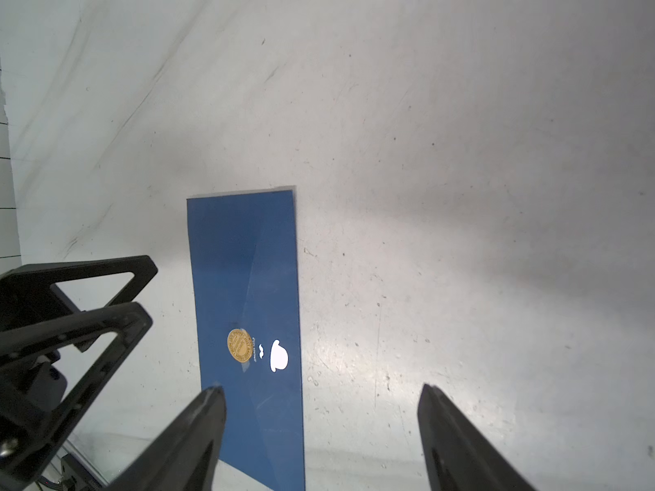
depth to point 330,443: 190 mm.
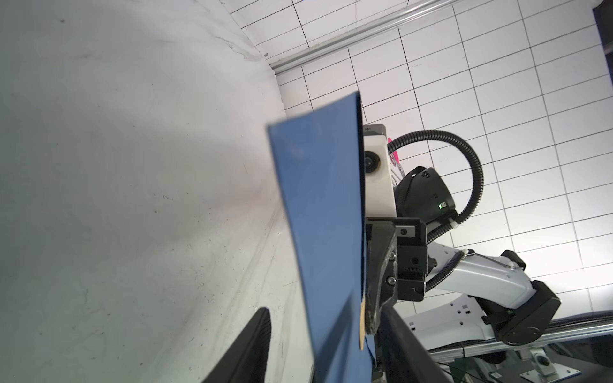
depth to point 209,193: 261 mm.
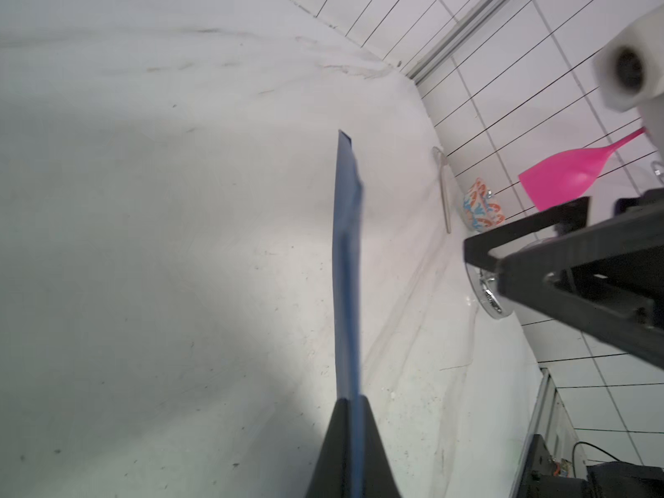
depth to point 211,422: 171 mm.
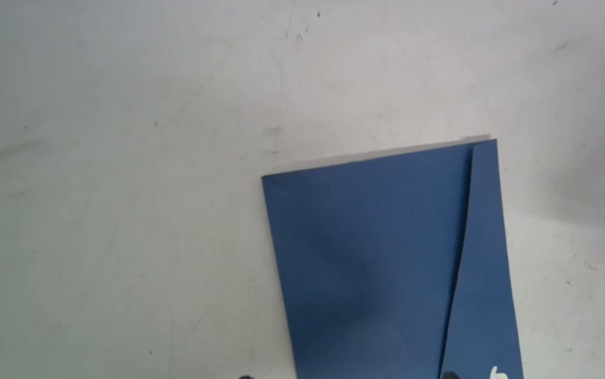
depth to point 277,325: 109 mm.
